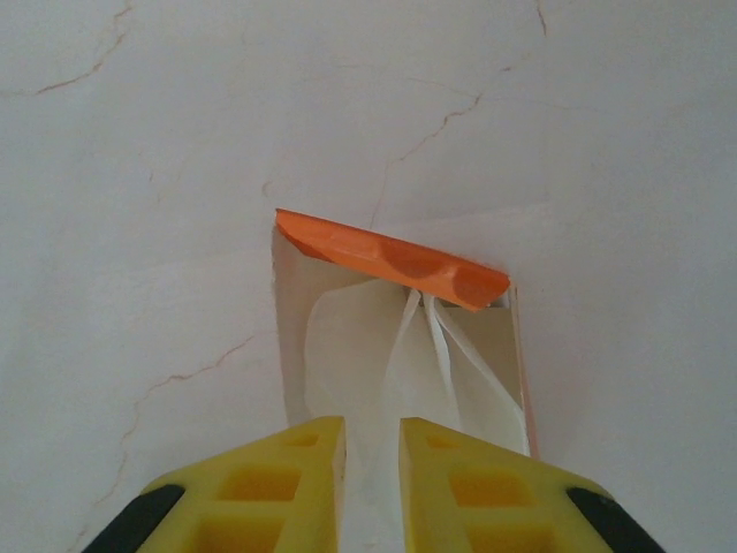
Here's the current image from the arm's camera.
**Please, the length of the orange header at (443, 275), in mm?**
50 millimetres

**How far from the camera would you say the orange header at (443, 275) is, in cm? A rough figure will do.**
9 centimetres

